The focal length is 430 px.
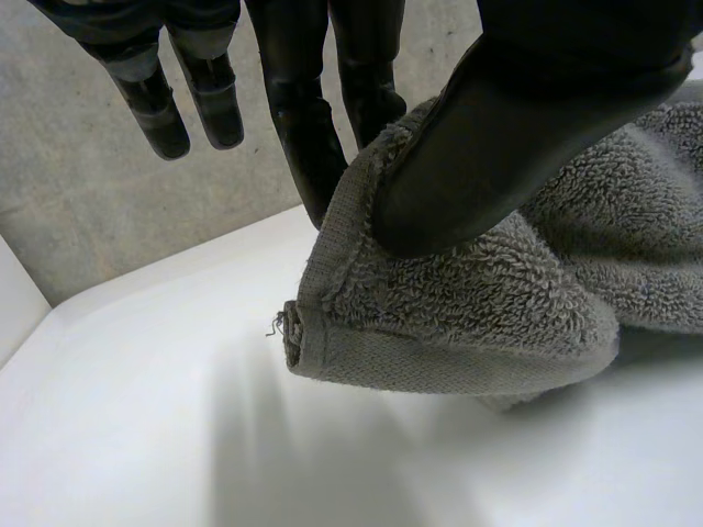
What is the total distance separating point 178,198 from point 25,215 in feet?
0.647

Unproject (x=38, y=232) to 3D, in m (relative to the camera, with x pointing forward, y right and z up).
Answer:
(0.589, -0.432, 0.048)

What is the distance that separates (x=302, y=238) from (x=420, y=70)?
1.122ft

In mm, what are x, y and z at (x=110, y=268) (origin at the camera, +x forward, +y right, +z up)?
(630, -356, -2)

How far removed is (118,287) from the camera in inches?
23.23

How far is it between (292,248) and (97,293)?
0.960ft

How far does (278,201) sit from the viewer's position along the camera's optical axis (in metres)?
0.670

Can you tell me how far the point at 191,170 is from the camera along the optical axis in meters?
0.620

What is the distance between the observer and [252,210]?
663 mm

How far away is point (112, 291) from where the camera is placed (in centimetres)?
57.9

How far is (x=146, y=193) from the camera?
613 mm

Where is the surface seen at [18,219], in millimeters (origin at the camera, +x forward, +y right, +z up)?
(577, -451, 65)

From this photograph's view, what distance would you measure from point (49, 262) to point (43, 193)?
3.87 inches

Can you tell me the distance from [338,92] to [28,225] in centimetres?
47.4

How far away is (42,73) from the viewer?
53.5 centimetres

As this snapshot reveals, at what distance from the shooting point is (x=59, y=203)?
0.586 m

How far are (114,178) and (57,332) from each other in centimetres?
22.3

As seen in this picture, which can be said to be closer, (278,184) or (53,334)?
(53,334)

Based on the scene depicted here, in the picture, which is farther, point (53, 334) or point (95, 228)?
point (95, 228)

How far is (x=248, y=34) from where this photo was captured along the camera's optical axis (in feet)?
1.925

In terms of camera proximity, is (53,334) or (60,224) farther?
(60,224)
